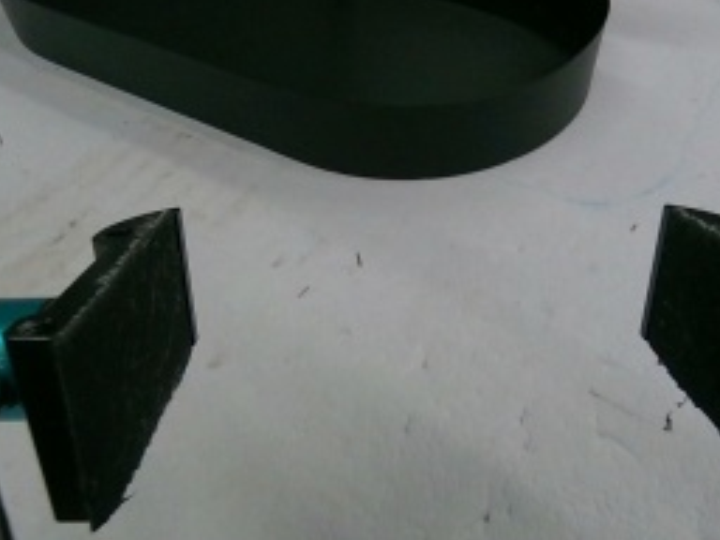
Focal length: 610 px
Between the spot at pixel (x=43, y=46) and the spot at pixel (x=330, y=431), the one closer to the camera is the spot at pixel (x=330, y=431).
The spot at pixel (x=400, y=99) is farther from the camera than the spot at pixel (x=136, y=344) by 15.6cm.
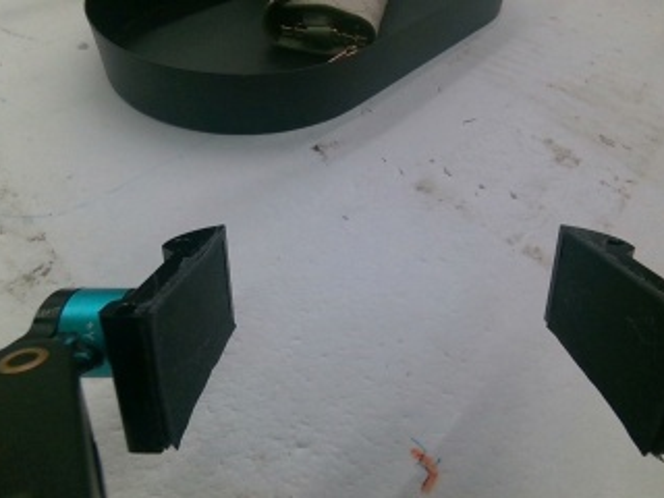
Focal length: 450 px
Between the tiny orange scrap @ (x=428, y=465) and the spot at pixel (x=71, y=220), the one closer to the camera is the tiny orange scrap @ (x=428, y=465).
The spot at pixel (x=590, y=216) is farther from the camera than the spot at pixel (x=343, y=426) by 6.1cm.
